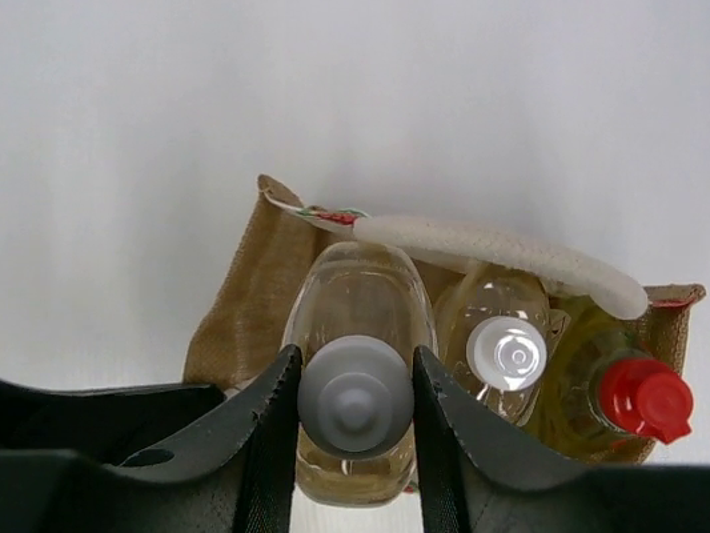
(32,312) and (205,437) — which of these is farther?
(32,312)

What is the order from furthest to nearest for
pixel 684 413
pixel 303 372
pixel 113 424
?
1. pixel 113 424
2. pixel 684 413
3. pixel 303 372

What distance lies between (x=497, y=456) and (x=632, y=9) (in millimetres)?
459

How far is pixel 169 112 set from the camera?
421 millimetres

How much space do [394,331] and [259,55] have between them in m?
0.33

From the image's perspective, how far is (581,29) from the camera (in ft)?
1.36

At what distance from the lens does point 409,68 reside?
41.6 cm

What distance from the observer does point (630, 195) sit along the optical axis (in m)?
0.40

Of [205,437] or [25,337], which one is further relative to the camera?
[25,337]

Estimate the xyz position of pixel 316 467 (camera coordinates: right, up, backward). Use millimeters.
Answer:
(-11, -60, -154)

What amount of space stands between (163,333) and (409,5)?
0.32 metres

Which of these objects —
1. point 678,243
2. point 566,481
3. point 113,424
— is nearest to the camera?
point 566,481

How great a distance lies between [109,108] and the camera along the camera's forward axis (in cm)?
42.4

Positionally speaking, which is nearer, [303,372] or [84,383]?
[303,372]

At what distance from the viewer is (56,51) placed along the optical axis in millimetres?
432

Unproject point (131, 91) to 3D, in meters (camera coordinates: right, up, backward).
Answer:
(-0.179, 0.140, -0.425)

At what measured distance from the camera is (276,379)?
0.374 feet

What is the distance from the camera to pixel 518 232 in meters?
0.40

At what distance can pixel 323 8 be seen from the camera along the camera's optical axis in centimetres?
42.5

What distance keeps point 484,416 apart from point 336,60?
380mm

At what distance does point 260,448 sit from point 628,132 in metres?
0.41

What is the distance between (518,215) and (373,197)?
0.11 meters

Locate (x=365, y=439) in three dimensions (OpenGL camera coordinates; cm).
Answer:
(0.3, -4.1, -12.4)
